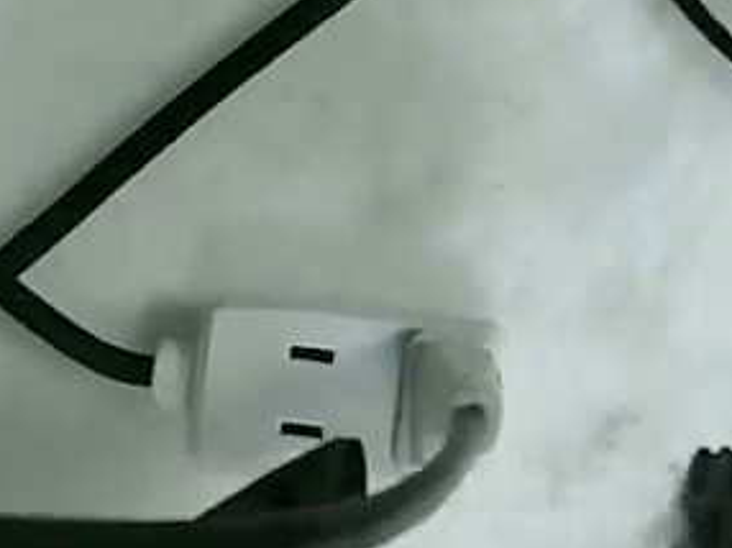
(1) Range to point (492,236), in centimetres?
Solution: About 19.7 centimeters
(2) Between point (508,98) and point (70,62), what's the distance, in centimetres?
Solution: About 7.4 centimeters
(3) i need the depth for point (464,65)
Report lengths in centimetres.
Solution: About 19.7 centimeters
